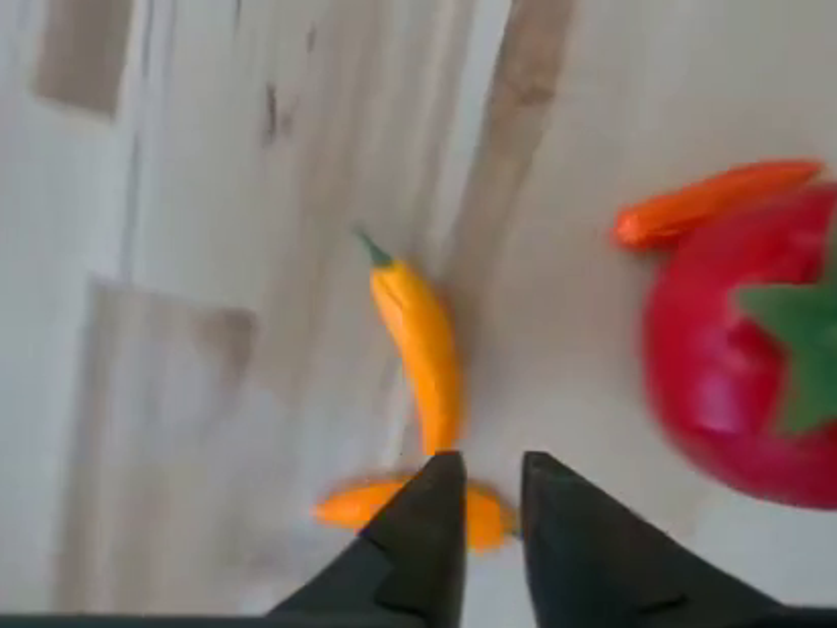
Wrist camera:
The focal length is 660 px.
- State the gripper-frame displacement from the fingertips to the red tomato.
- right: 5.6 cm, up: 1.9 cm, forward: 1.5 cm
